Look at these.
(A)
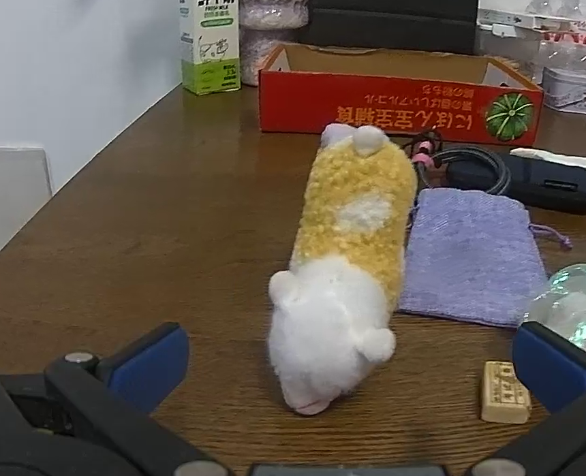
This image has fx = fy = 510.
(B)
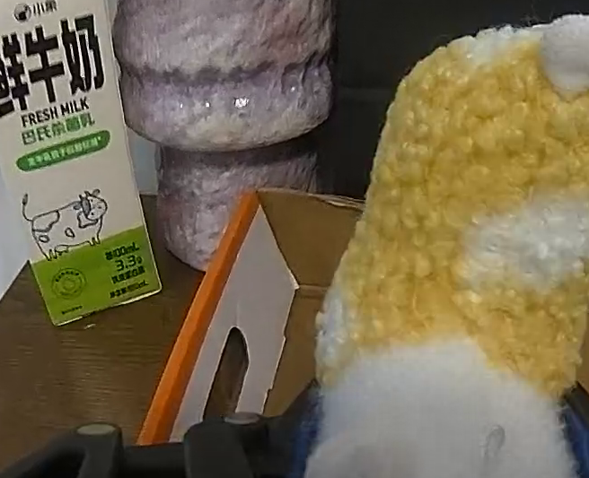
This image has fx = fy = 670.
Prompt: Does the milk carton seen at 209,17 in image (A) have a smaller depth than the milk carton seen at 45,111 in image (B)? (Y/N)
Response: N

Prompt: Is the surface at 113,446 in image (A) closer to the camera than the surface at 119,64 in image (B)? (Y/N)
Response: Y

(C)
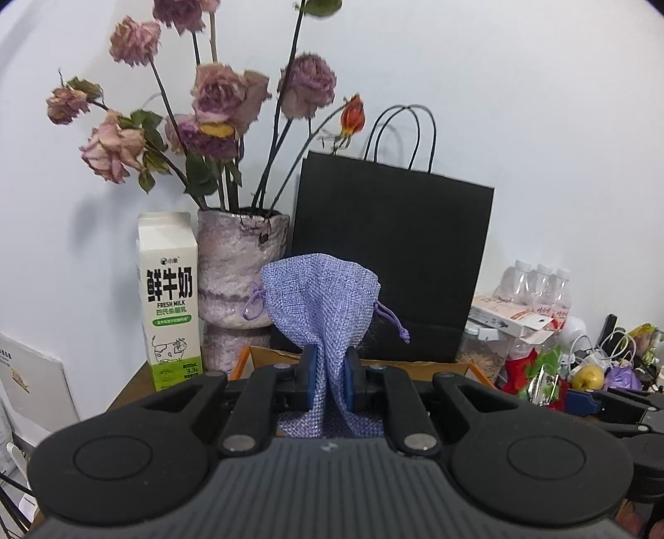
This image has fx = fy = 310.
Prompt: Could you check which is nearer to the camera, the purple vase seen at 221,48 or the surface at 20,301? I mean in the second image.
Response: The purple vase seen at 221,48

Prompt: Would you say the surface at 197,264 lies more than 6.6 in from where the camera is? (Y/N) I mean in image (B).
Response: Y

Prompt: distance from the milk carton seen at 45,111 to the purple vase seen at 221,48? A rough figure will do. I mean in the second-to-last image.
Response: About 4 in

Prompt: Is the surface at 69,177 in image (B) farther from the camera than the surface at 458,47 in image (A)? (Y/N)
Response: N

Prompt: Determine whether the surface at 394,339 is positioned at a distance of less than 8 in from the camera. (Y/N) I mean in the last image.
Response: N

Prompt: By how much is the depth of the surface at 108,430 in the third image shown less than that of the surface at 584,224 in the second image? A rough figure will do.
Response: 2 in

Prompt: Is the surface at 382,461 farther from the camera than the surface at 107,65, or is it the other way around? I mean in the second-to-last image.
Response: The surface at 107,65

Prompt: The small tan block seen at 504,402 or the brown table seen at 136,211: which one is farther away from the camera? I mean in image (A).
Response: The brown table

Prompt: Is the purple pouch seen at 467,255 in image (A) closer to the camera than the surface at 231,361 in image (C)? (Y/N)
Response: Y

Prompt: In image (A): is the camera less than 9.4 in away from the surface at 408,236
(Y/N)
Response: N

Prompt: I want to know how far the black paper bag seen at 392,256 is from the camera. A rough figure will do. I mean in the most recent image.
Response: About 15 in

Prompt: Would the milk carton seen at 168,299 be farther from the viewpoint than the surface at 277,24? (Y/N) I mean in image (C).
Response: N

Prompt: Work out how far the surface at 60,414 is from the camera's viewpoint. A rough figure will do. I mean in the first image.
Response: About 4 in

